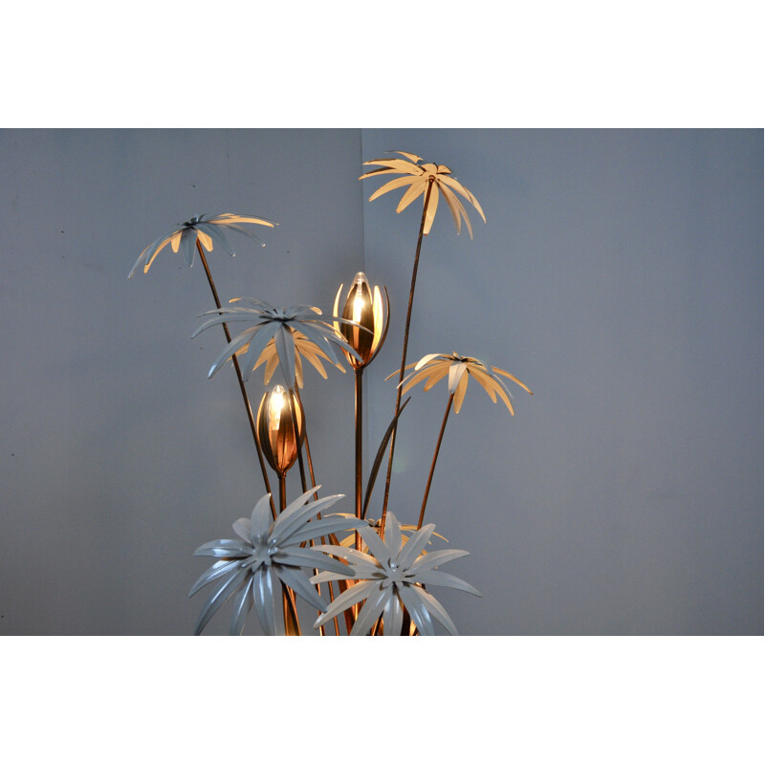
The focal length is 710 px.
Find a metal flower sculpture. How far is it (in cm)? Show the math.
Location: (269, 560)
Opposite edges: (194, 627), (341, 495)
Size in pixels = sqrt((341 - 194)^2 + (627 - 495)^2) = 198 px
True size ≈ 22.2 cm
Depth = focal length * true size / size in pixels = 710 * 22.2 / 198 = 79.6 cm
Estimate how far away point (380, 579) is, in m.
0.821
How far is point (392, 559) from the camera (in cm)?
84.1
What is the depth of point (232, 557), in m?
0.814
